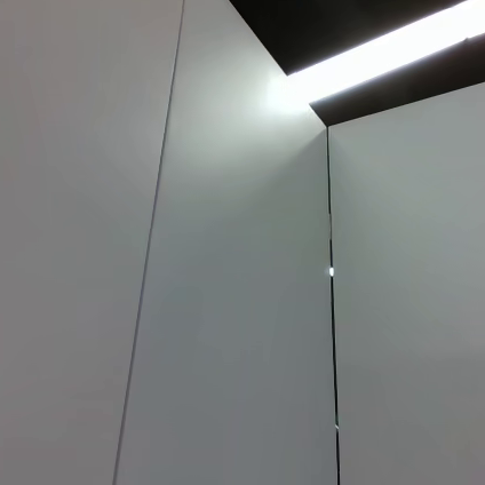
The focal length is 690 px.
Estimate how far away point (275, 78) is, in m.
1.037
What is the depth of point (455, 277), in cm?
93.5
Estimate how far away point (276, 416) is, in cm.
80.3
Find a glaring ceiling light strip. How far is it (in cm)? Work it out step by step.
Pixel: (452, 23)
Edge pixels: (430, 16), (443, 49)
Apparent size = √((443 - 430)² + (49 - 16)²) = 35 px
Real size ≈ 14.6 cm
Distance = focal length · real size / apparent size = 690 · 14.6 / 35 = 287.8 cm
